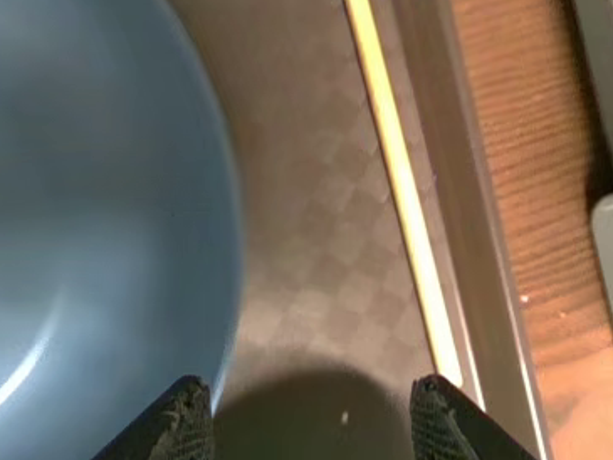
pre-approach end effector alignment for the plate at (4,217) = 9 centimetres to the left, then 0 centimetres up
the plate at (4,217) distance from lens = 16 centimetres
